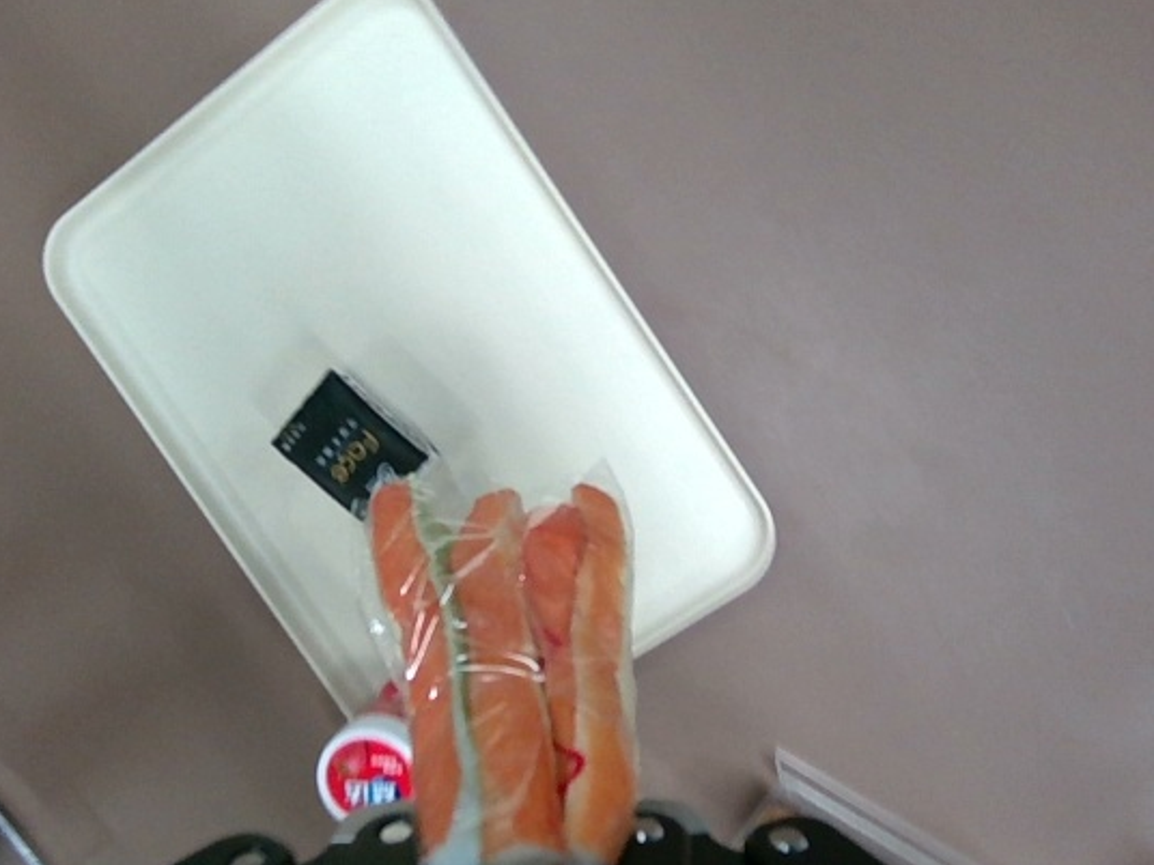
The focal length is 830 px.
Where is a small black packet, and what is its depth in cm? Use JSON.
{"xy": [341, 440], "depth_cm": 43.7}
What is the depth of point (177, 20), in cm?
44.8
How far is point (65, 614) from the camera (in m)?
0.498
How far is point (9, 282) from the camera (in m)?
0.475
